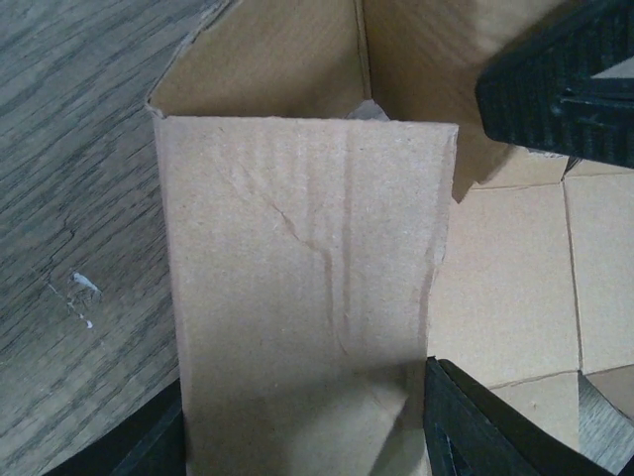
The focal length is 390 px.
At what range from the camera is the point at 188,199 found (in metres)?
0.071

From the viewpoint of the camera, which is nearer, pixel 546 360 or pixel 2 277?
pixel 2 277

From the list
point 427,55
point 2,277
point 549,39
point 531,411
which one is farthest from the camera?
point 531,411

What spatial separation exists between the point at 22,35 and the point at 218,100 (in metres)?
0.129

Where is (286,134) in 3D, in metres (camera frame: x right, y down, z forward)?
(-0.006, -0.020, 0.073)

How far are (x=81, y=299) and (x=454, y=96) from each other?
0.158 m

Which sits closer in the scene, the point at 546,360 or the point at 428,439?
the point at 428,439

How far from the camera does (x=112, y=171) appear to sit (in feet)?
0.530

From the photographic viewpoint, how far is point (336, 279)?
79 mm

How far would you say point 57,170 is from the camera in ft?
0.516

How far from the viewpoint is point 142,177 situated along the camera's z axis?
16.4cm

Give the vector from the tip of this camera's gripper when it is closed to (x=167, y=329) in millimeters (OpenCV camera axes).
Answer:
(-66, 3, 70)

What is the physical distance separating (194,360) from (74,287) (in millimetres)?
117

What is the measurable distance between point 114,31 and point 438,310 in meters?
0.192

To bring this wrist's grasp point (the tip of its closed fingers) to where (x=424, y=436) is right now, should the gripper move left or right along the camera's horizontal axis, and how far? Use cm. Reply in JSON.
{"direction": "right", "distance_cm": 2.3}

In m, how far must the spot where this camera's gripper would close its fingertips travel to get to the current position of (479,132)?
0.074

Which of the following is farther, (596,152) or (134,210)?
(134,210)

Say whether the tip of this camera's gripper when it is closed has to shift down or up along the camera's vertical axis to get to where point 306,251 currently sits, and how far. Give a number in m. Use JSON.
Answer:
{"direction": "up", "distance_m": 0.033}

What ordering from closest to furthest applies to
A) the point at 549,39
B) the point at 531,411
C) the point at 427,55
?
the point at 549,39
the point at 427,55
the point at 531,411

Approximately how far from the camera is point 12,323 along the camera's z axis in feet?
0.502

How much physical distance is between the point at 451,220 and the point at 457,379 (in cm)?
12.7

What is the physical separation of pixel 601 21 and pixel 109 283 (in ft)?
0.572

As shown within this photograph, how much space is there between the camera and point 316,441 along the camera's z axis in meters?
0.079

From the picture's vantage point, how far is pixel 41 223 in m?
0.156

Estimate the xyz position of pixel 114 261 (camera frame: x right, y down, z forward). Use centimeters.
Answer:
(-8.6, 0.8, 16.1)

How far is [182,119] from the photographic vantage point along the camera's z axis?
7.0 centimetres

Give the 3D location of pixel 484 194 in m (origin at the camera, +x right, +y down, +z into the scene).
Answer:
(0.083, -0.024, 0.196)
